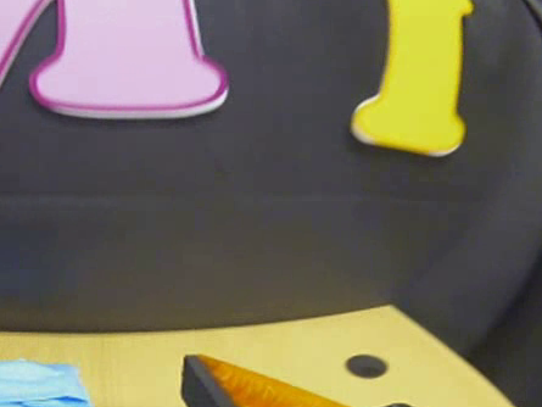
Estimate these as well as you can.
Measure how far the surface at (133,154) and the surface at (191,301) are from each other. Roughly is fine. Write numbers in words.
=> two hundred fifteen millimetres
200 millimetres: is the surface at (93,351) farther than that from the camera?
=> yep
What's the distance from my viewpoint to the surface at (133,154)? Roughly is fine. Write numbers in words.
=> two hundred eighty-seven millimetres
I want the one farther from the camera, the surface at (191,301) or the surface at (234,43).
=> the surface at (191,301)
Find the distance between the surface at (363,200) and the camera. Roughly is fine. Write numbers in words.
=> four hundred forty-three millimetres
